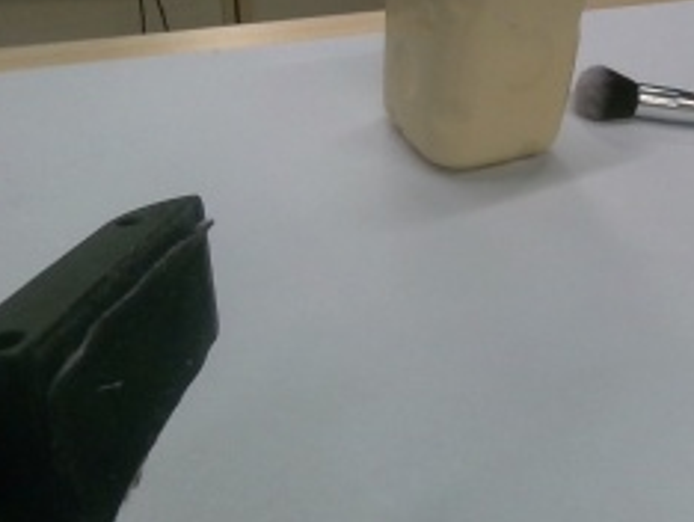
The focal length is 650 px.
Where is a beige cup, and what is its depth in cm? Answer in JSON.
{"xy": [481, 37], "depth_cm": 28.6}
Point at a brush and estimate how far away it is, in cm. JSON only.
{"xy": [612, 96], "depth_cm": 39.0}
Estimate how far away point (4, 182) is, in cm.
29.4
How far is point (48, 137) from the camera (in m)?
0.326
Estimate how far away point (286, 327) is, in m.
0.235
